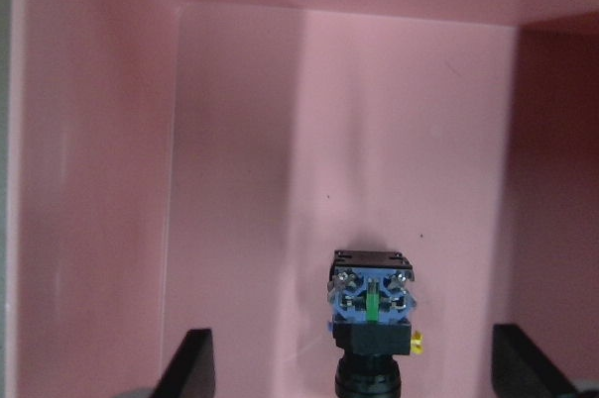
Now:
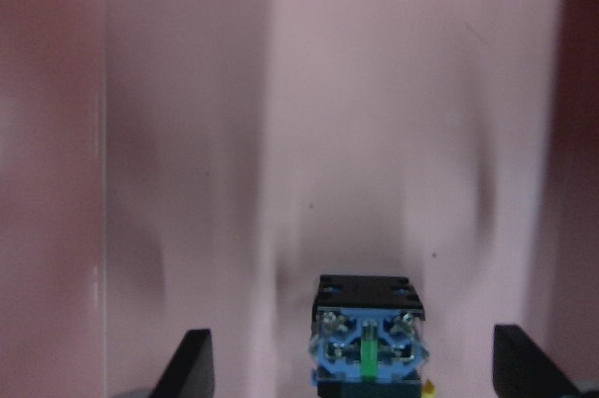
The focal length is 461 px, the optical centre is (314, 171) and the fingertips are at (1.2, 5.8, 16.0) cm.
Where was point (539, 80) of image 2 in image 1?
[499, 106]
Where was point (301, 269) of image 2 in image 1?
[320, 246]
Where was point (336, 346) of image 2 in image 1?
[347, 298]
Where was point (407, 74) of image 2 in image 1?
[401, 99]
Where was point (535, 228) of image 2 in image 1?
[498, 218]
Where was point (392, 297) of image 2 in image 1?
[389, 262]
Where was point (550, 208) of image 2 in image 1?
[510, 204]
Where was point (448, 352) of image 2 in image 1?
[432, 313]
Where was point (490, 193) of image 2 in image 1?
[464, 191]
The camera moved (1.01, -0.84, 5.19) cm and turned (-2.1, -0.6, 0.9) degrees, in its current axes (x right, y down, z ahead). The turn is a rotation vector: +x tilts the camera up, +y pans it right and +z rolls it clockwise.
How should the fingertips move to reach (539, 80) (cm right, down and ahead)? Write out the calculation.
Match in image 1: (499, 106)
Lens distortion: small
Without the rotation = (499, 106) rotated by (2.1, 0.6, -0.9) degrees = (505, 85)
Parallax in x = 505 − 539 = -34 px
Pixels from centre = 505 − 314 = 191 px
Depth = (focal length × move right − pixels from centre × move ahead) / parallax = (461 × 1.01 − 191 × 5.19) / (-34) = (465.61 − 991.29) / (-34) = -525.68 / (-34) = 15.5 cm
Right of the camera = (x − centre x) × depth / focal length = (539 − 314) × 15.5 / 461 = 7.6 cm
Down from the camera = (y − centre y) × depth / focal length = (80 − 171) × 15.5 / 461 = -3.1 cm
From the fingertips = (right, down, depth) − fingertips = (7.6, -3.1, 15.5) − (1.2, 5.8, 16.0) = (6.4, -8.9, -0.5) cm
Between the fingers? no
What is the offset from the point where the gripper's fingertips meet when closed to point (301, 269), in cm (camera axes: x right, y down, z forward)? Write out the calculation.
Match in image 1: (320, 246)
Lens distortion: small
Without the rotation = (320, 246) rotated by (2.1, 0.6, -0.9) degrees = (326, 229)
Parallax in y = 229 − 269 = -40 px
Pixels from centre = 229 − 171 = 58 px
Depth = (focal length × move down − pixels from centre × move ahead) / parallax = (461 × (-0.84) − 58 × 5.19) / (-40) = (-387.24 − 301.02) / (-40) = -688.26 / (-40) = 17.2 cm
Right of the camera = (x − centre x) × depth / focal length = (301 − 314) × 17.2 / 461 = -0.5 cm
Down from the camera = (y − centre y) × depth / focal length = (269 − 171) × 17.2 / 461 = 3.7 cm
From the fingertips = (right, down, depth) − fingertips = (-0.5, 3.7, 17.2) − (1.2, 5.8, 16.0) = (-1.7, -2.1, 1.2) cm
Between the fingers? no
